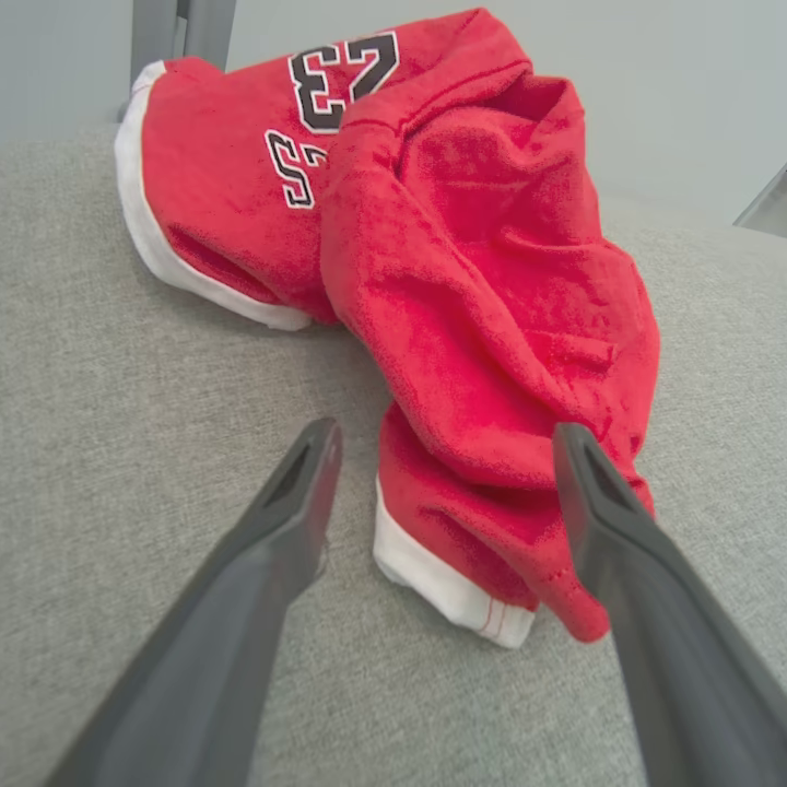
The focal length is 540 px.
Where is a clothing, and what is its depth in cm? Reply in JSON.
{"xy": [355, 181], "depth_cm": 13.1}
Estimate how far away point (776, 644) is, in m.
0.171
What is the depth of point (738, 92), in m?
0.769
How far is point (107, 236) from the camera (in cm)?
19.9
